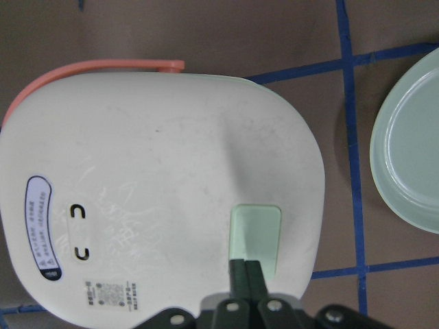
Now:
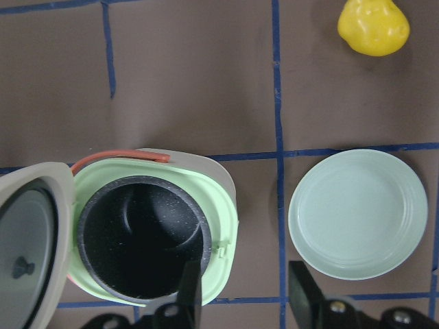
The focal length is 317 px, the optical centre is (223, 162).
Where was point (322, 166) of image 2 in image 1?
[417, 70]
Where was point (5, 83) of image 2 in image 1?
out of view
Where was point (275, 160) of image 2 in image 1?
[340, 72]
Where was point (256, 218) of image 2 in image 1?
hidden
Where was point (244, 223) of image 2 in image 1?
hidden
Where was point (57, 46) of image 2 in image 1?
out of view
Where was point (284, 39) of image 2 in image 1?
out of view
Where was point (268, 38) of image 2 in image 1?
out of view
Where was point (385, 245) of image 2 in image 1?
out of view
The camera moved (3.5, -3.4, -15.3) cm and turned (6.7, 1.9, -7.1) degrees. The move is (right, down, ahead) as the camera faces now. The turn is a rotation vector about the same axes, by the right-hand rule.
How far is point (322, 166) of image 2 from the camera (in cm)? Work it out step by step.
In image 1: (417, 70)
Lens distortion: small
With the camera's turn undone = (417, 70) rotated by (-6.7, -1.9, 7.1) degrees = (406, 133)
Shift in x = 406 - 322 = 84 px
Pixels from centre = 406 - 223 = 183 px
Depth = (focal length · move right - pixels from centre · move ahead) / shift = (317 · 3.5 - 183 · (-15.3)) / 84 = (1109.5 - (-2799.9)) / 84 = 3909.4 / 84 = 46.5 cm
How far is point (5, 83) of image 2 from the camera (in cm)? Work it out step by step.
In image 1: out of view, so can't triangulate
Depth by eye ≈ 48.2 cm
